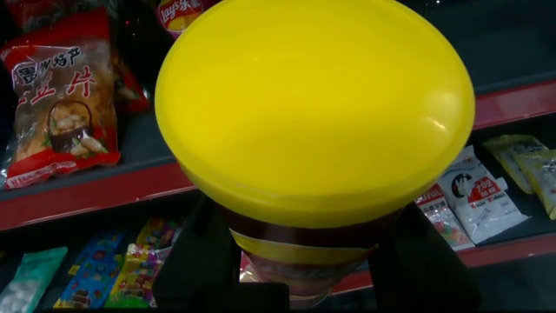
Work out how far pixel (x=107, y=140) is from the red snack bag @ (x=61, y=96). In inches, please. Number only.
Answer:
3.6
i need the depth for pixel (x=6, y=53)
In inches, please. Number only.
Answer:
16.2
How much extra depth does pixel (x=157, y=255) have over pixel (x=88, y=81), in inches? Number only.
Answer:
12.4
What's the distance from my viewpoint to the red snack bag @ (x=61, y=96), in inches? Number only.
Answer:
15.0
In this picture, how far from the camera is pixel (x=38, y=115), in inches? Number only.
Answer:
14.8
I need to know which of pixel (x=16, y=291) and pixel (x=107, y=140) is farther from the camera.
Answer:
pixel (x=16, y=291)
